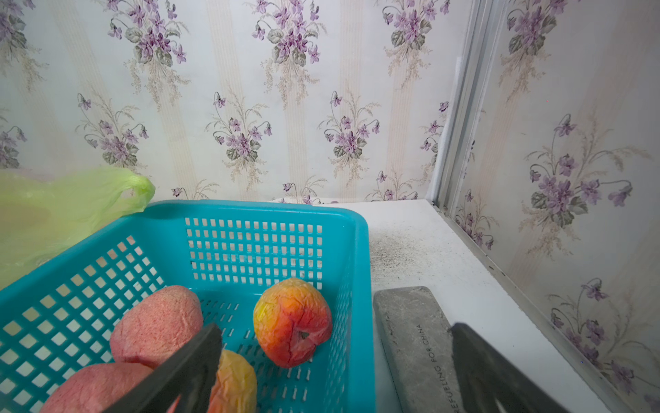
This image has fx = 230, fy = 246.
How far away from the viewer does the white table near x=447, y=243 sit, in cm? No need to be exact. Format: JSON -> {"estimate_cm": 38}
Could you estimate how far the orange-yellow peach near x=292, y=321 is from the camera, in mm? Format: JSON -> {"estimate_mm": 200}
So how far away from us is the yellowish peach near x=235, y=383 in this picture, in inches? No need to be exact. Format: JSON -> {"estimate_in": 6}
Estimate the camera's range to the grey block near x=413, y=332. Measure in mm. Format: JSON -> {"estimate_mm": 224}
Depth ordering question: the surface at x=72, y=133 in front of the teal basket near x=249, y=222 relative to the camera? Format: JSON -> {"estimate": false}
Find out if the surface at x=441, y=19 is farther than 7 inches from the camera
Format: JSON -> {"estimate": true}
